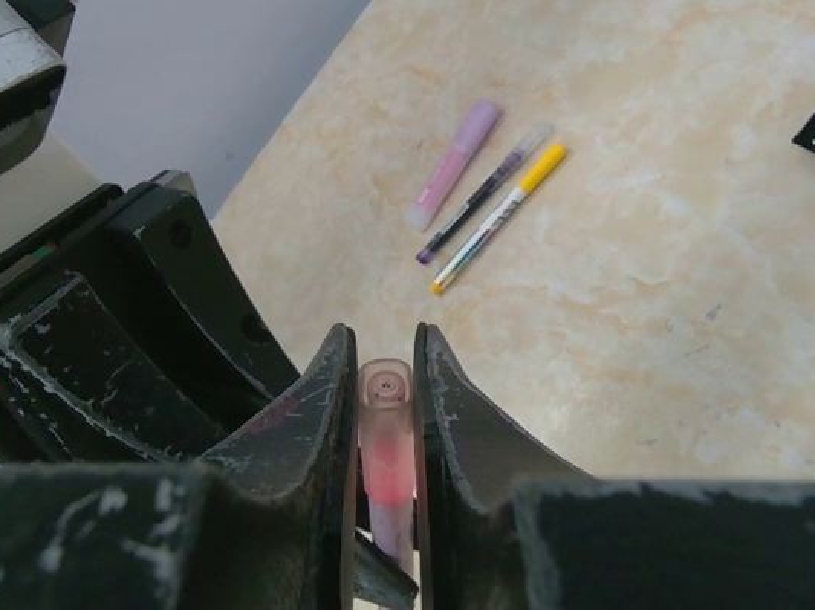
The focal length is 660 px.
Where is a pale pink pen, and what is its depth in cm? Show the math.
Location: (483, 116)
Edges: (412, 224), (492, 103)
Apparent size = sqrt((492 - 412)^2 + (224 - 103)^2) = 145 px
Real size ≈ 11.6 cm
Distance from the camera = focal length * real size / apparent size = 660 * 11.6 / 145 = 52.8 cm
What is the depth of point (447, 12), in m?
0.64
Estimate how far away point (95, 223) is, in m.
0.16
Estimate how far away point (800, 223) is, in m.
0.37
